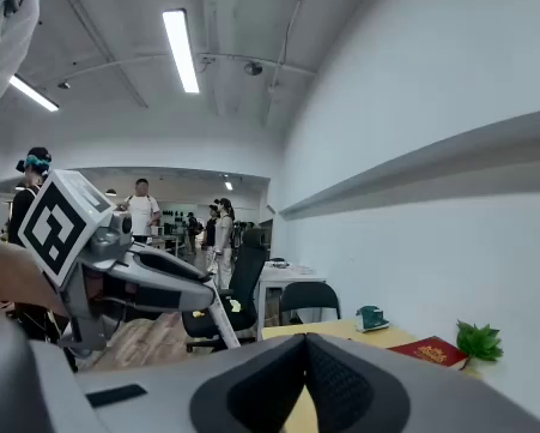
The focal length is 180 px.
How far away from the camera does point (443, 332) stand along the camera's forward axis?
0.39 meters

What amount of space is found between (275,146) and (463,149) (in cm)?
341.6

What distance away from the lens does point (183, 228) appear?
16.996ft

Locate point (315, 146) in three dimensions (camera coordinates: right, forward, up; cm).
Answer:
(42.1, 170.0, 68.6)

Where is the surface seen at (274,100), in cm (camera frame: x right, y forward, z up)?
(1.9, 275.4, 187.0)

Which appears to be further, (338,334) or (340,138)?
(340,138)

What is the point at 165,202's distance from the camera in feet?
16.88

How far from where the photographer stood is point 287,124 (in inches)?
133.69

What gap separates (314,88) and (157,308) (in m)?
2.53

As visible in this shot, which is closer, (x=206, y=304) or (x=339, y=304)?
(x=206, y=304)

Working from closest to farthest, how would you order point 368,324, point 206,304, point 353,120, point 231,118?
point 206,304
point 368,324
point 353,120
point 231,118

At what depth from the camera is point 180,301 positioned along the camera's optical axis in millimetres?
161

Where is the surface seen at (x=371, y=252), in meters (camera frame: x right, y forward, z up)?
(0.586, 0.923, -0.199)

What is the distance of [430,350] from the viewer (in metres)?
0.35

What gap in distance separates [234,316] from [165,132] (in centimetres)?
356.5

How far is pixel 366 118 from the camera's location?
858 millimetres

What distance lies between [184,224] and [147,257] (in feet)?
18.10

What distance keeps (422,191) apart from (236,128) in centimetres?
353.8

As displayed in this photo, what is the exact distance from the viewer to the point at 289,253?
286.6cm

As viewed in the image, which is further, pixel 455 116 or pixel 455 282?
pixel 455 282

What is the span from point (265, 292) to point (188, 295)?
1.35 metres

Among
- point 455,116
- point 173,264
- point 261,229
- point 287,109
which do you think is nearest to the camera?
point 173,264

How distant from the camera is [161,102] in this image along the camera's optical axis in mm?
3281
